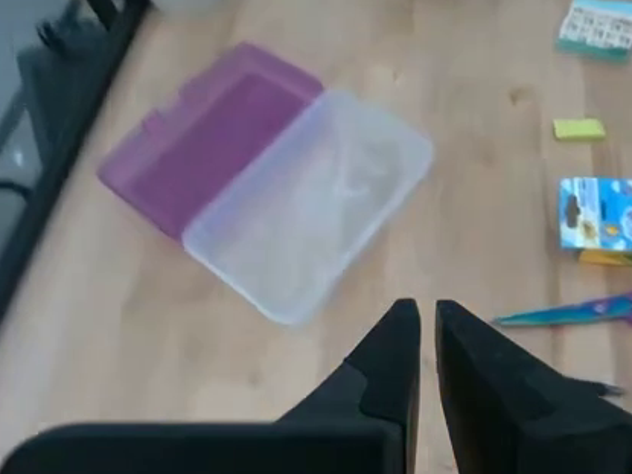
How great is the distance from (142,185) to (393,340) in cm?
48.3

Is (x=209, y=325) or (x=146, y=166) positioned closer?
(x=209, y=325)

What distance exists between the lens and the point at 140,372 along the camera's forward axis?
1.446 feet

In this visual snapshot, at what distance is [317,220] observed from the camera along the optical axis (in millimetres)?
471

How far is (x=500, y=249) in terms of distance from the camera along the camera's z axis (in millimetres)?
420

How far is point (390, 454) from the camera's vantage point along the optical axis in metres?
0.039

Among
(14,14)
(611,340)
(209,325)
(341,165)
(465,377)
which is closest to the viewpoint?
(465,377)

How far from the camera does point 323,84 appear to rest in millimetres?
552

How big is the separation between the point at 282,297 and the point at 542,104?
32.5 centimetres

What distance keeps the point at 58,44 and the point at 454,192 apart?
3.275ft

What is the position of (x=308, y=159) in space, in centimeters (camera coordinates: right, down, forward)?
(-0.6, -7.8, 50.1)

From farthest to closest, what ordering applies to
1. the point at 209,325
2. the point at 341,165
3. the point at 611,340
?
the point at 341,165 > the point at 209,325 > the point at 611,340

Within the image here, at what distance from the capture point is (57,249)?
0.520 m

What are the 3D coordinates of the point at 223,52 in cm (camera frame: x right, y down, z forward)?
(-10.8, -21.9, 60.5)

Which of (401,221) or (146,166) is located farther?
(146,166)

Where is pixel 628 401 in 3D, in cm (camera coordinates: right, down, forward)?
(23.5, 12.5, 34.2)

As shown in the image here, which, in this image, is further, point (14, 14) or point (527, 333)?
point (14, 14)

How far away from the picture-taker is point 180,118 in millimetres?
542

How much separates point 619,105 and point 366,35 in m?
0.290

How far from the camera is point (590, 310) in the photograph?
1.222ft

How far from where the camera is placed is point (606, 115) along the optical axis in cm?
45.8

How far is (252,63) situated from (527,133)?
1.000 ft

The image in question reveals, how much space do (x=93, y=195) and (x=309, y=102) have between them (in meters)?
0.243
